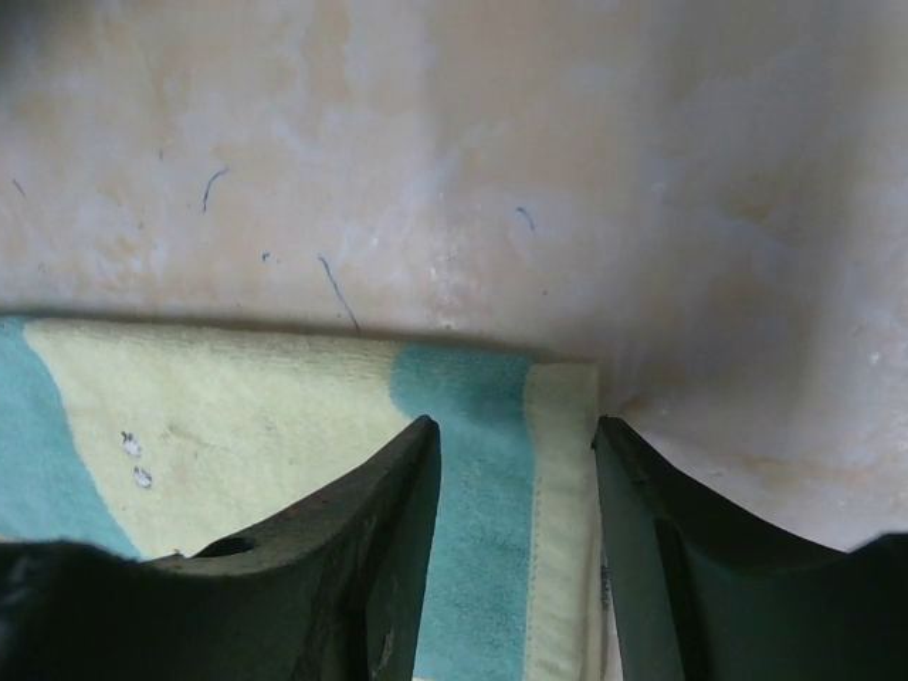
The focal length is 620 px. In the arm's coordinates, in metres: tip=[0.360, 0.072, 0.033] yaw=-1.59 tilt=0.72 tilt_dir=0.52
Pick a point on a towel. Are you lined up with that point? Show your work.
Towel: pixel (134, 436)
Going straight down, the gripper lands at: (540, 413)
Gap right in the image ~ -0.174 m
Gap up in the image ~ -0.040 m
Image right, in the arm's axes = (cos(yaw), sin(yaw)) = (cos(-1.59), sin(-1.59)) = (-0.019, -1.000)
Image up, in the arm's axes = (-sin(yaw), cos(yaw)) = (1.000, -0.019)
Move = gap right * image right + gap up * image up = -0.174 * (-0.019, -1.000) + (-0.040) * (1.000, -0.019) = (-0.037, 0.175) m
Goal = tip + move = (0.360, 0.072) + (-0.037, 0.175) = (0.323, 0.247) m
Length of the move = sqrt((-0.037)**2 + 0.175**2) = 0.179 m
Lined up (within 0.02 m)? 0.179 >= 0.02, so no
